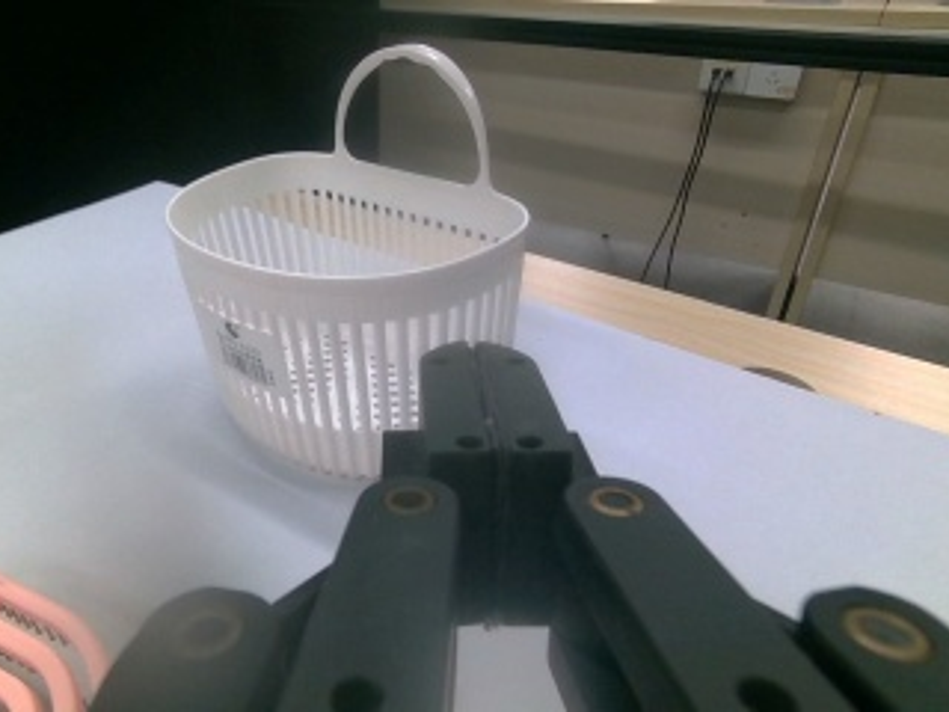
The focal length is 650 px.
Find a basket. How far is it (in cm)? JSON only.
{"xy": [351, 259], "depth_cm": 34.5}
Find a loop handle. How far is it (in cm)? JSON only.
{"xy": [416, 51], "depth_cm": 27.0}
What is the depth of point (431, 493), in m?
0.07
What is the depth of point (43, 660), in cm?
17.3
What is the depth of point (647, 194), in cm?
143.3
